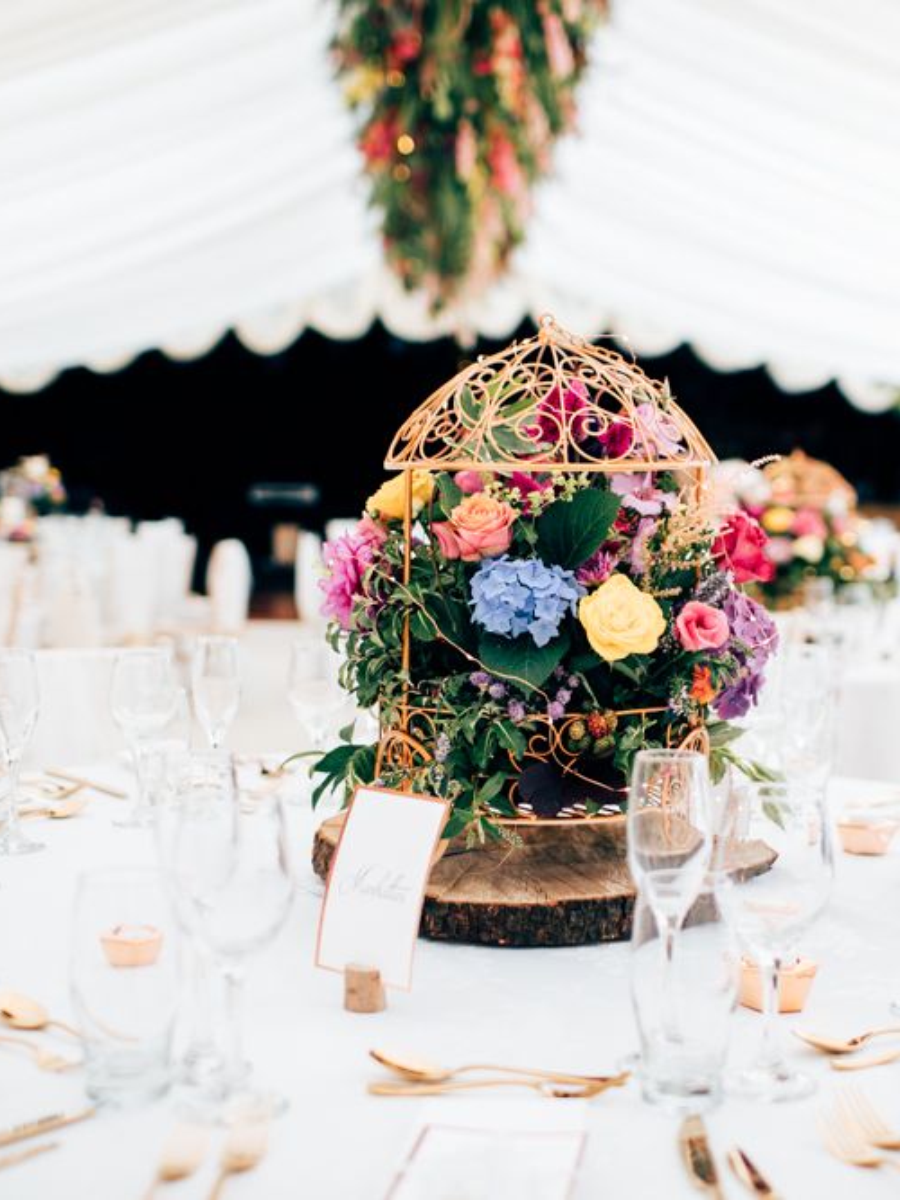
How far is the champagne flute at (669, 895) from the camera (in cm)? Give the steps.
Edges: (669, 749), (669, 1039)
Actual size across the line of sight ≈ 24.4 cm
Size in pixels = 1039 - 749 = 290 px
Focal length ≈ 1310 px
Distance = focal length * actual size / size in pixels = 1310 * 24.4 / 290 = 110.2 cm
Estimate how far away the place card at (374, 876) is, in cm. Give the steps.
Edges: (383, 789), (340, 974)
Actual size across the line of sight ≈ 19.1 cm
Size in pixels = sqrt((383 - 340)^2 + (974 - 789)^2) = 190 px
Distance = focal length * actual size / size in pixels = 1310 * 19.1 / 190 = 131.7 cm
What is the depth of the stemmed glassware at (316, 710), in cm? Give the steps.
Edges: (298, 637), (332, 749)
Actual size across the line of sight ≈ 17.8 cm
Size in pixels = sqrt((332 - 298)^2 + (749 - 637)^2) = 117 px
Distance = focal length * actual size / size in pixels = 1310 * 17.8 / 117 = 199.3 cm
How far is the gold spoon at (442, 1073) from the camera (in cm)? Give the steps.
Edges: (368, 1055), (621, 1077)
Actual size across the line of sight ≈ 21.4 cm
Size in pixels = sqrt((621 - 368)^2 + (1077 - 1055)^2) = 254 px
Distance = focal length * actual size / size in pixels = 1310 * 21.4 / 254 = 110.4 cm
